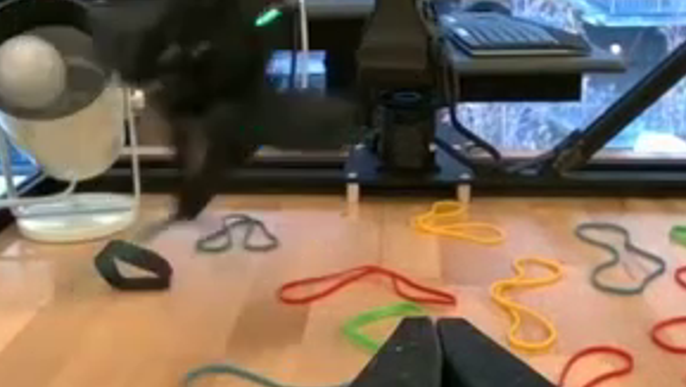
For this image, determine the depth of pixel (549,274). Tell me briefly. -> About 57.8 cm.
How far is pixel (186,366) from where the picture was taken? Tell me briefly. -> That's 45.6 cm.
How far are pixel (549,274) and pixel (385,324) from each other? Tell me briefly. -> Around 14.9 cm.
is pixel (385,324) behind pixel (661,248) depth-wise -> no
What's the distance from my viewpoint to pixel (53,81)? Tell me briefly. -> About 60.1 cm.
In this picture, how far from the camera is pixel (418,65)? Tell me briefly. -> About 70.2 cm from the camera.
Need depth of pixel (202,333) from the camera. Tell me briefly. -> Pixel (202,333) sits about 49.4 cm away.
